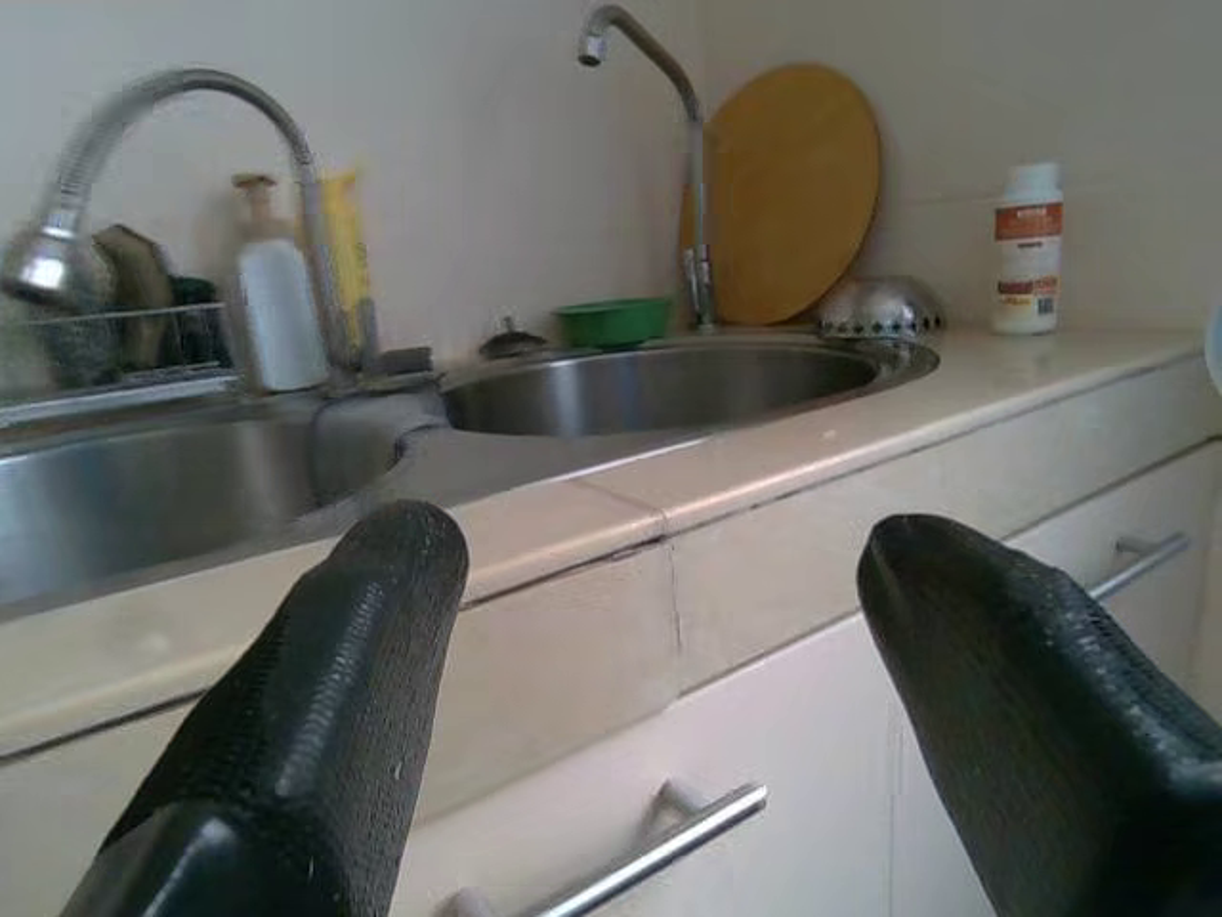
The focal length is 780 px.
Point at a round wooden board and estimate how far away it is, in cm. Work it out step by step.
Location: (787, 193)
Edges: (788, 66), (803, 312)
Apparent span = √((803 − 788)² + (312 − 66)²) = 246 px
Physical span ≈ 28.1 cm
Distance = focal length × physical span / apparent span = 780 × 28.1 / 246 = 89.1 cm
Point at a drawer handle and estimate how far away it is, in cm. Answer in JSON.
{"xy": [650, 853], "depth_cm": 31.8}
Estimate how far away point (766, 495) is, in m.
0.337
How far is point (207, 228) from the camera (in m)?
0.719
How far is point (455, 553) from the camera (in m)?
0.100
